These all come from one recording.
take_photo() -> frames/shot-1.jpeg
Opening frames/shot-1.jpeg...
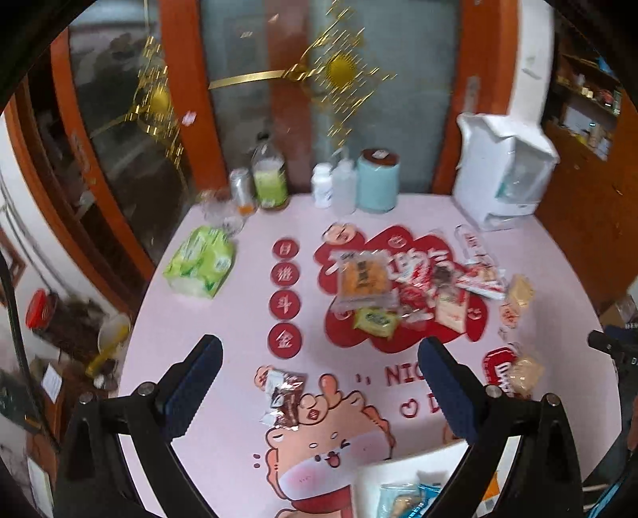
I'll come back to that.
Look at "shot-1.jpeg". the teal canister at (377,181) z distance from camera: 52 cm
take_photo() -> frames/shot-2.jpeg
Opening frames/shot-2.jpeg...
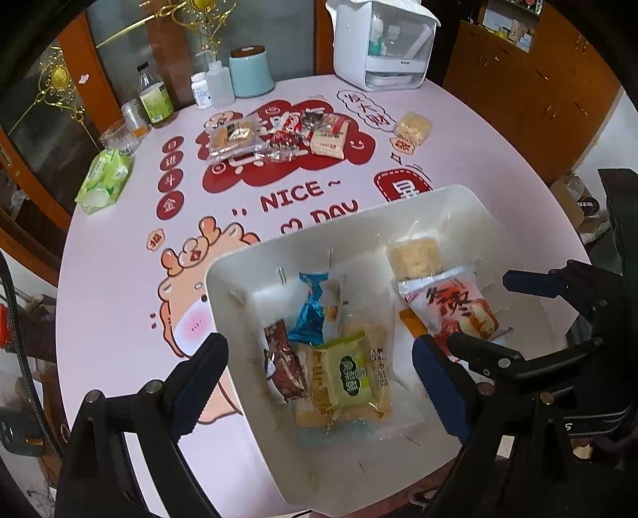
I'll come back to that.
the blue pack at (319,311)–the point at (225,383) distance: 14 cm
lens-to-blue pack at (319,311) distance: 23 cm
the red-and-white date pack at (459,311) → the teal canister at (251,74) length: 64 cm
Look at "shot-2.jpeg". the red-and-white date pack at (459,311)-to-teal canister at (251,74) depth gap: 25 cm
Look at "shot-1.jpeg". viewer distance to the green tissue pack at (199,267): 42 cm
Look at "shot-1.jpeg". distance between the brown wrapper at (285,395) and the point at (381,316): 19 cm
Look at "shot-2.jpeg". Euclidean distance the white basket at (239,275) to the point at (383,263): 17 cm
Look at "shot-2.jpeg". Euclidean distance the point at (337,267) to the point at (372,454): 23 cm
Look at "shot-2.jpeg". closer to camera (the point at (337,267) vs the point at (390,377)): the point at (390,377)
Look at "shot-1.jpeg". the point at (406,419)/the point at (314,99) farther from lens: the point at (314,99)
